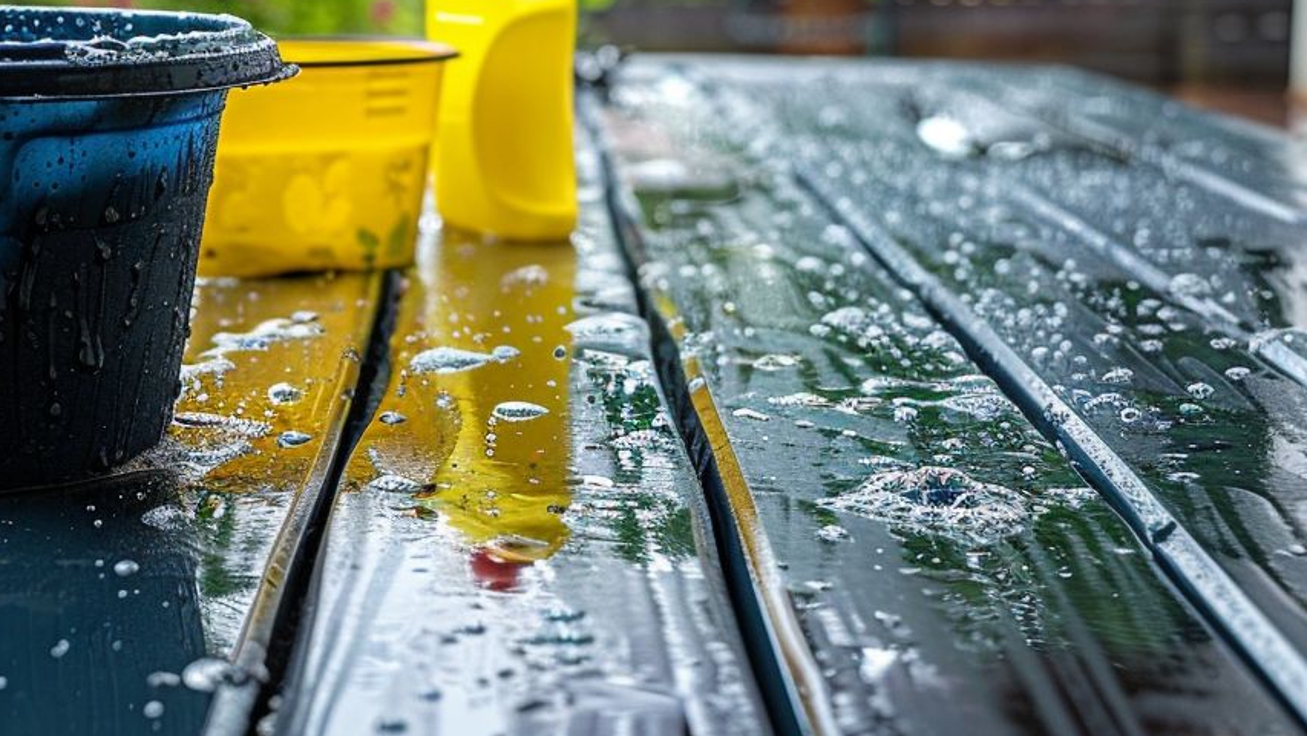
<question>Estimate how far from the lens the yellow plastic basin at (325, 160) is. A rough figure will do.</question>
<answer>around 127 centimeters</answer>
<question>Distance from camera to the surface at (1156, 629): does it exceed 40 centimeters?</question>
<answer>yes</answer>
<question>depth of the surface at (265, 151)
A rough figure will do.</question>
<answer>around 126 centimeters</answer>
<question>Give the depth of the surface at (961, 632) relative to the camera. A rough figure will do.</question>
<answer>around 82 centimeters</answer>
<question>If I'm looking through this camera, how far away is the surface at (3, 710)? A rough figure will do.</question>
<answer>around 78 centimeters</answer>
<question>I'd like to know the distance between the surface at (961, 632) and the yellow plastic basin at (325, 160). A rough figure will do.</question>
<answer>around 52 centimeters</answer>
